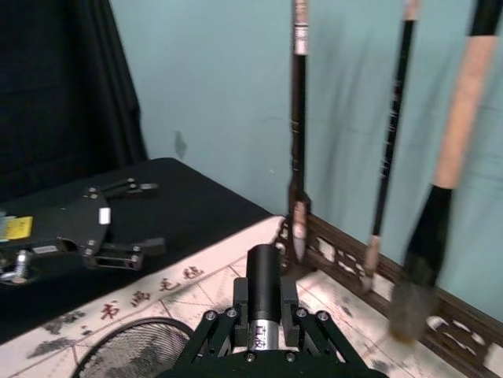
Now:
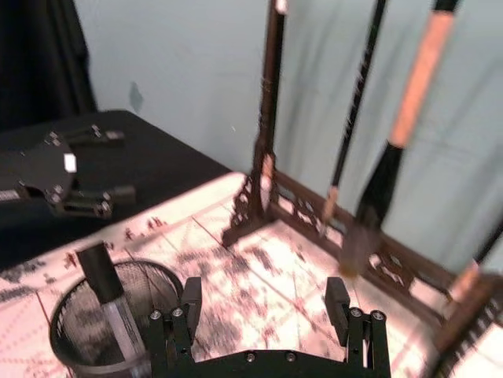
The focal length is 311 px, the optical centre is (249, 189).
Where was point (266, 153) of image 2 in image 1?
[296, 200]
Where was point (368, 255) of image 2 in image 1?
[424, 317]
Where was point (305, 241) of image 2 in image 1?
[350, 294]
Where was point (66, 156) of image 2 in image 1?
[101, 209]
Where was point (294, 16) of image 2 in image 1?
[323, 57]
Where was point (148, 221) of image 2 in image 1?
[185, 270]
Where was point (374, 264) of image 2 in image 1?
[434, 326]
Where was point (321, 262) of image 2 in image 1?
[369, 319]
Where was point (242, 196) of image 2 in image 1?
[277, 243]
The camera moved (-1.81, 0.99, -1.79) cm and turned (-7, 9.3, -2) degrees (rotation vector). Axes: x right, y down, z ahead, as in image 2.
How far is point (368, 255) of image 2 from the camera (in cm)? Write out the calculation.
Match in image 1: (424, 317)
Lens distortion: small
With the camera's turn undone = (424, 317) rotated by (7, -9.3, 2) degrees = (354, 272)
Disparity in y = 272 - 255 = 17 px
Pixels from centre = 272 - 189 = 83 px
Depth = (focal length × move down - pixels from centre × move ahead) / disparity = (311 × 0.99 - 83 × (-1.79)) / 17 = (307.89 - (-148.57)) / 17 = 456.46 / 17 = 26.9 cm
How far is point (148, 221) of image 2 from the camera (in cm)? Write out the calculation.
Match in image 1: (185, 270)
Lens distortion: small
With the camera's turn undone = (185, 270) rotated by (7, -9.3, 2) degrees = (130, 230)
Disparity in x = 130 - 148 = -18 px
Pixels from centre = 130 - 249 = -119 px
Depth = (focal length × move right - pixels from centre × move ahead) / disparity = (311 × (-1.81) - (-119) × (-1.79)) / (-18) = (-562.91 - 213.01) / (-18) = -775.92 / (-18) = 43.1 cm
